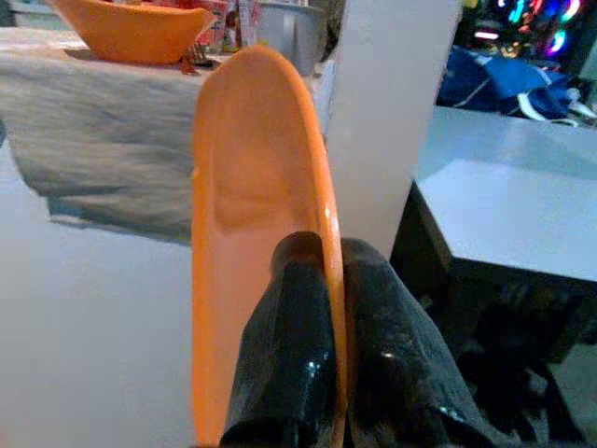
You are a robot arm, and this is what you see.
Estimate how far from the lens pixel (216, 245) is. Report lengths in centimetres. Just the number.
22.9

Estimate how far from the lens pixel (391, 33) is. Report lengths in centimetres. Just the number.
32.7

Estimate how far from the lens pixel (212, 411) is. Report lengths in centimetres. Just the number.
22.2

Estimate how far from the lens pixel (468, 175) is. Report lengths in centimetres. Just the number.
48.5

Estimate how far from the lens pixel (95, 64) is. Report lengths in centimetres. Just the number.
38.8

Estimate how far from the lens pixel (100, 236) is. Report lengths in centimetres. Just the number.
48.4

